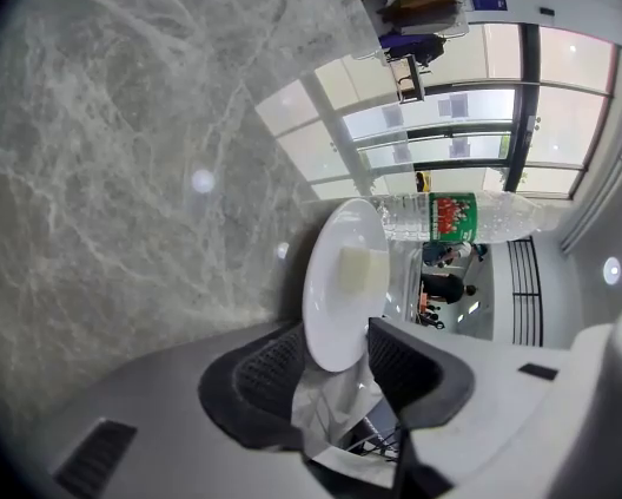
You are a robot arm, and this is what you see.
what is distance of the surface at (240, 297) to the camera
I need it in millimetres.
Its depth is about 85 mm.
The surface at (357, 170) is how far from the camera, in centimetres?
Somewhere near 17.1 cm.
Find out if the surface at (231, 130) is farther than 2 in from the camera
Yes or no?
Yes.
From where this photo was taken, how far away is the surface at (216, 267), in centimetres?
I'd say 7.4 cm.
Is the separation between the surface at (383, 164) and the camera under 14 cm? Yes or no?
No.
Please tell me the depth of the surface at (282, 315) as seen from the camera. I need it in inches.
Approximately 4.2 in.
